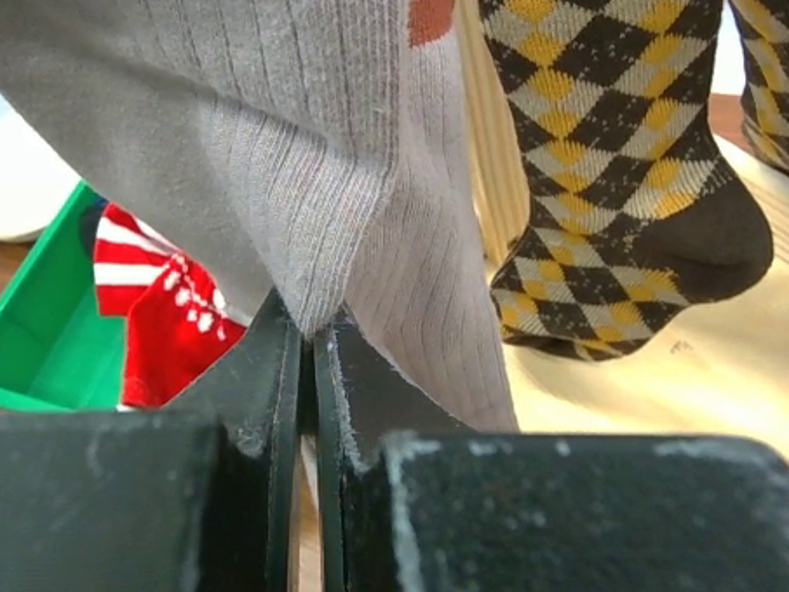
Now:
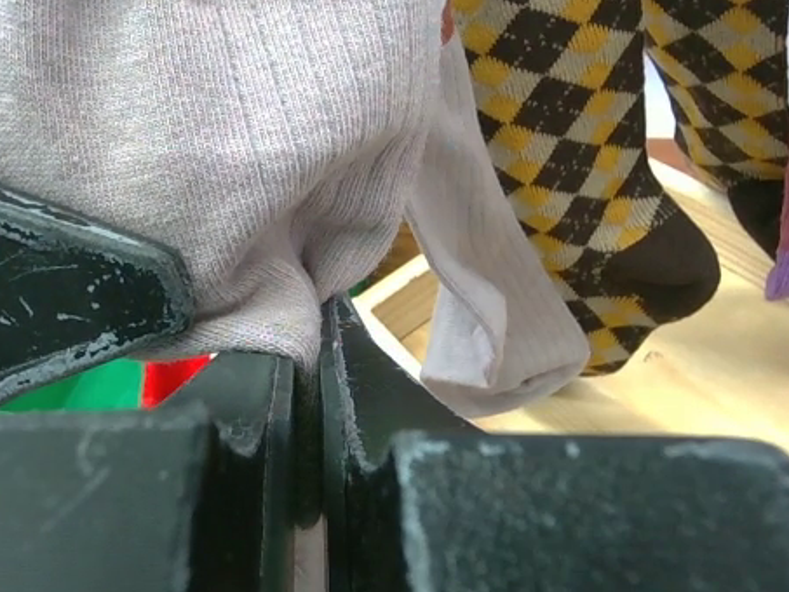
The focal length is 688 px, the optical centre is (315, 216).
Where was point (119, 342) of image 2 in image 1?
moved
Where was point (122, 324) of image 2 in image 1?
moved
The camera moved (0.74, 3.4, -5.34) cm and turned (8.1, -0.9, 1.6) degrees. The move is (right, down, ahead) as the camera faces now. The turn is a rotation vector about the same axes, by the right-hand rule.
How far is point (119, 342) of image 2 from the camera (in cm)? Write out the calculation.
In image 1: it moved, so can't triangulate
Estimated depth ~ 10.2 cm
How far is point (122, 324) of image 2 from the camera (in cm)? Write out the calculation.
In image 1: it moved, so can't triangulate
Estimated depth ~ 10.1 cm
